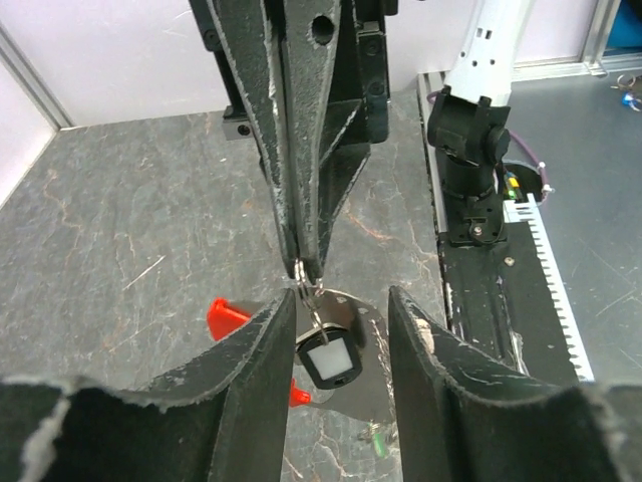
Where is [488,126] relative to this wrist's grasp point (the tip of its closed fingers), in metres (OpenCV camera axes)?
(0.173, -0.143, 0.306)

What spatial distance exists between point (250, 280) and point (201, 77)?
1.544 feet

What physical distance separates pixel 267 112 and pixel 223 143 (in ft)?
2.12

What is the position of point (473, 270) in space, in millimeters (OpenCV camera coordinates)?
(180, 35, 500)

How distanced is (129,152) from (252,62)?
28.55 inches

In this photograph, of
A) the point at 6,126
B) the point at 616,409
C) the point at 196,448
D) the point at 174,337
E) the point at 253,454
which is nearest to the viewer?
the point at 616,409

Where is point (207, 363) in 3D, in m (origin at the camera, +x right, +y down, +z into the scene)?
(-0.022, 0.024, 0.087)

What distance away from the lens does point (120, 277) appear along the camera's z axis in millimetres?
598

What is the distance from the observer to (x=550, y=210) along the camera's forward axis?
535mm

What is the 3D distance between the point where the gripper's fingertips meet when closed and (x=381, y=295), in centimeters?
36.3

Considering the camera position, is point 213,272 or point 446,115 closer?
point 446,115

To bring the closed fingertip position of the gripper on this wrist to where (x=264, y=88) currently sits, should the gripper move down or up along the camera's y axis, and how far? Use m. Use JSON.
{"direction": "up", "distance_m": 0.069}

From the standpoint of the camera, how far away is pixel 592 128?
61.7 cm

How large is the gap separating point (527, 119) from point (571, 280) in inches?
11.88

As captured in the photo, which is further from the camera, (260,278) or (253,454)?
(260,278)

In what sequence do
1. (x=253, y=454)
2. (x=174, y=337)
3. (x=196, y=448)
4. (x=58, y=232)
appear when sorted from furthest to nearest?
(x=58, y=232) > (x=174, y=337) > (x=253, y=454) > (x=196, y=448)

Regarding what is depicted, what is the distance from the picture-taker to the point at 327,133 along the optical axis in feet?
0.55

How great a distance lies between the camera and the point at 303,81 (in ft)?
0.47

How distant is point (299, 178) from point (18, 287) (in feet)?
2.09

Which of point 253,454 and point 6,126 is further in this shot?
point 6,126

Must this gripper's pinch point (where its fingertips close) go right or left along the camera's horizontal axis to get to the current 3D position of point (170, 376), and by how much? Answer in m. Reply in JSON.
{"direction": "left", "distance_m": 0.034}

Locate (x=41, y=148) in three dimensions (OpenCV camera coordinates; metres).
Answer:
(-0.532, -0.177, 0.853)

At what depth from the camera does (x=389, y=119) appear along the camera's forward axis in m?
0.71

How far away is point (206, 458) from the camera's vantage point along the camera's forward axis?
5.6 centimetres

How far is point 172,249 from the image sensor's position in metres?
0.61

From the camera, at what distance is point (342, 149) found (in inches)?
7.43

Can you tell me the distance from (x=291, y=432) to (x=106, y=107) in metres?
0.77
